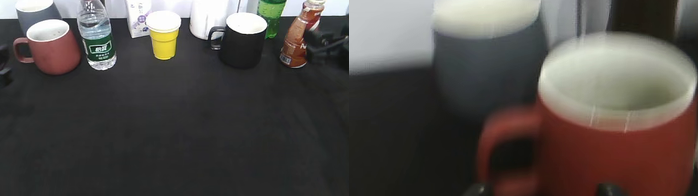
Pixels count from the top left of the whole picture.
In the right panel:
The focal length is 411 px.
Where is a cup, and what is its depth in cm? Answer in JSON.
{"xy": [620, 133], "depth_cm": 17.9}
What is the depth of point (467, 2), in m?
0.332
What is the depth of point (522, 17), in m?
0.308
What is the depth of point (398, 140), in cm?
30.3
